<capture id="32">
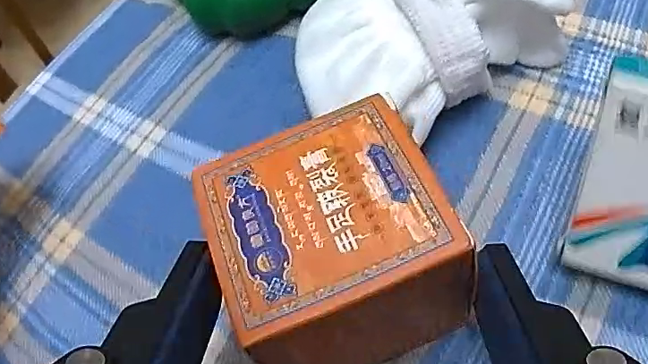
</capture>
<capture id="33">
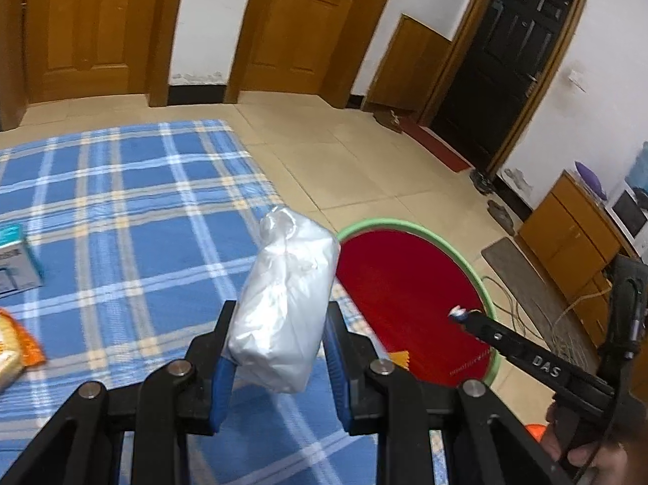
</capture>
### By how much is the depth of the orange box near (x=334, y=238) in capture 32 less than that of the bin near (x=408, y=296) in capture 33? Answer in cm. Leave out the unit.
32.9

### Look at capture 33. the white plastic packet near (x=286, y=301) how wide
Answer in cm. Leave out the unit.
3.1

